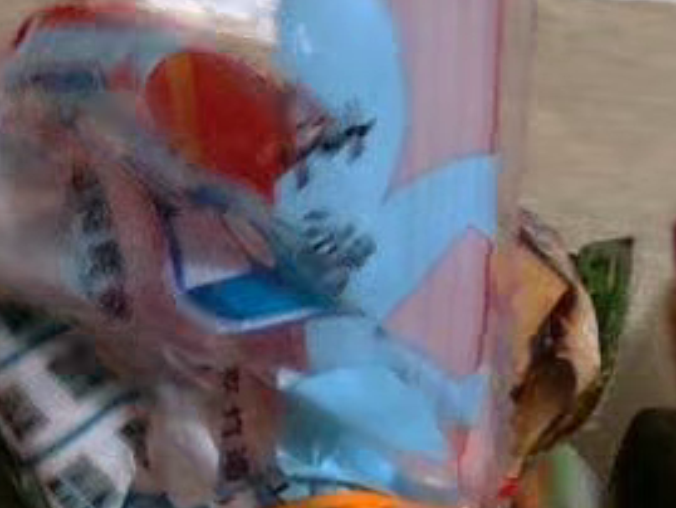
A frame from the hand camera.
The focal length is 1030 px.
What distance is the spot at pixel (x=415, y=391) from the camera at? -> 84 millimeters.
Say whether the spot at pixel (x=390, y=149) sits closer to the lens than the spot at pixel (x=639, y=479) does. Answer yes or no. -> Yes.
What's the distance to the spot at pixel (x=471, y=491) from the camera position? -> 85 millimeters.
Distance of the spot at pixel (x=290, y=232) from camera < 200 millimeters? Answer yes or no. -> Yes.
The spot at pixel (x=672, y=124) — depth? -> 326 millimeters.
Tell me how far into the scene the spot at pixel (x=280, y=41) sits, measured from the camera. -> 77 millimeters.
How far would I have to move to get from the spot at pixel (x=290, y=232) to the spot at pixel (x=415, y=391) in a straight line? -> 17 millimeters.
